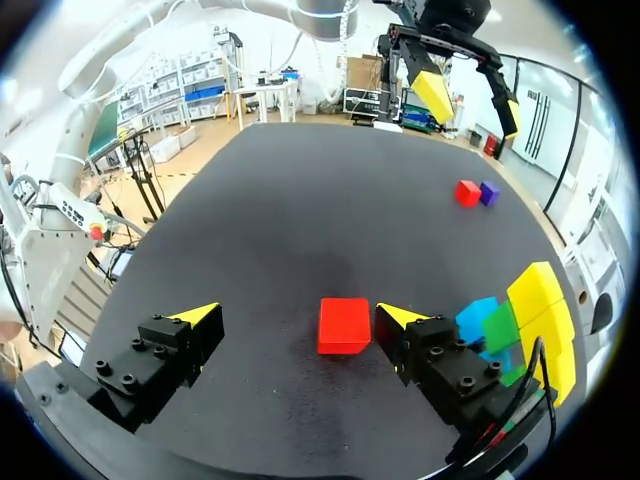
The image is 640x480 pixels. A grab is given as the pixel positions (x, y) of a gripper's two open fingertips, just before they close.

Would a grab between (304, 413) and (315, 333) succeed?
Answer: No

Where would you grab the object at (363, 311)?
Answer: [[300, 332], [376, 331]]

